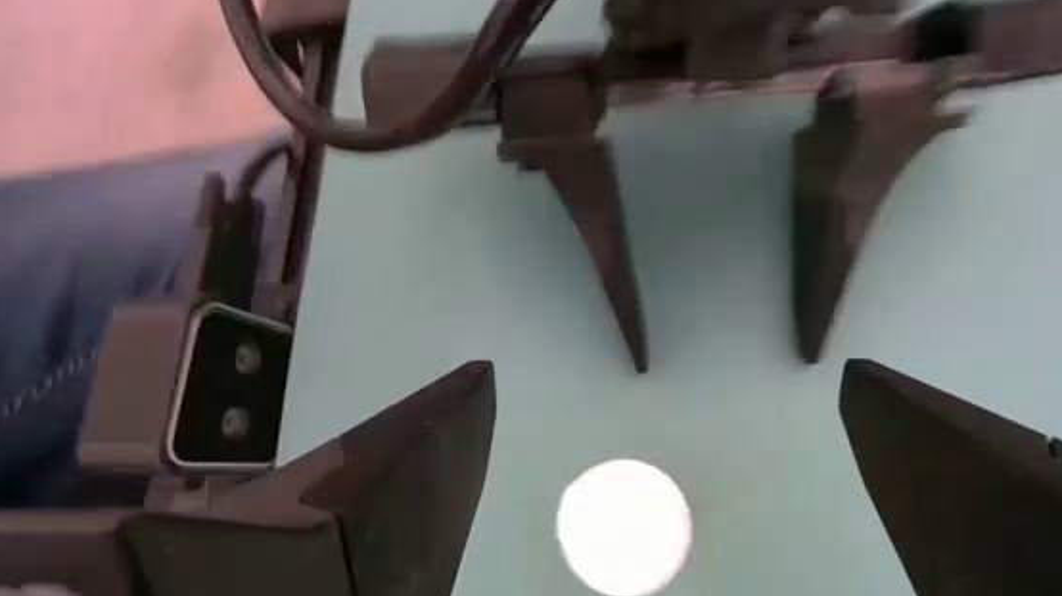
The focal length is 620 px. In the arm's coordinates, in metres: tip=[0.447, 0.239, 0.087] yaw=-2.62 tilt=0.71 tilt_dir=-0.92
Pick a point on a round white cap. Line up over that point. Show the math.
Round white cap: at (623, 524)
Where the gripper would land: (673, 429)
Error right in the picture ~ -0.010 m
Error up in the picture ~ -0.025 m
Picture right, in the arm's axes = (cos(yaw), sin(yaw)) = (cos(-2.62), sin(-2.62)) = (-0.867, -0.498)
Picture up, in the arm's axes = (-sin(yaw), cos(yaw)) = (0.498, -0.867)
Move = error right * picture right + error up * picture up = -0.010 * (-0.867, -0.498) + (-0.025) * (0.498, -0.867) = (-0.004, 0.027) m
New position = tip + move = (0.447, 0.239) + (-0.004, 0.027) = (0.443, 0.266) m
Distance to move = sqrt((-0.004)**2 + 0.027**2) = 0.027 m
Lined up already (within 0.02 m)? 0.027 >= 0.02, so no
